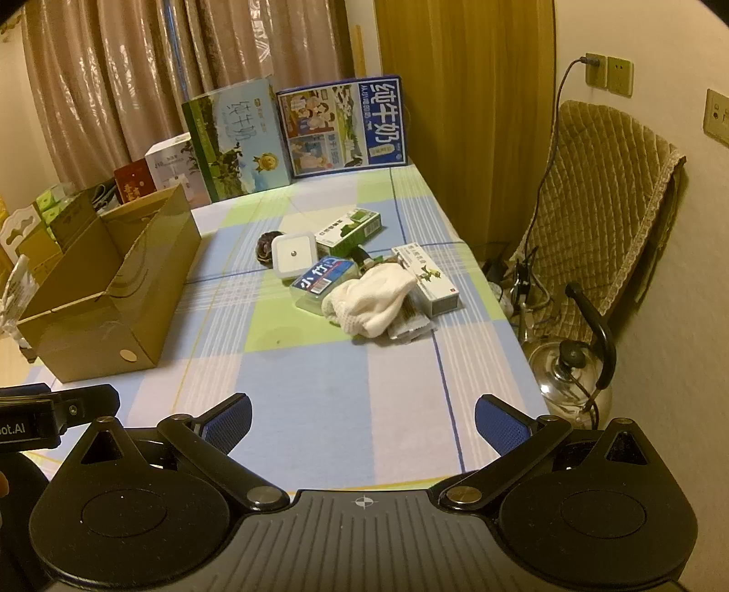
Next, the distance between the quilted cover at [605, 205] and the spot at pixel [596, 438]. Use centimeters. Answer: 75.8 cm
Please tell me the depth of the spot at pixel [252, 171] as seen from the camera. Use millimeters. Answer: 719 mm
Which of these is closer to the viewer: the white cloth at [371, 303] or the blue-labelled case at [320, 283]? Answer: the white cloth
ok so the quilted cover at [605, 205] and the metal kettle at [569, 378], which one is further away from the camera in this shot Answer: the quilted cover
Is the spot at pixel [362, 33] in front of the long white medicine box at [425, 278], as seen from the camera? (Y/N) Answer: N
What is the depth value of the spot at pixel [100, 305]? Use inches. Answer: 12.0 in
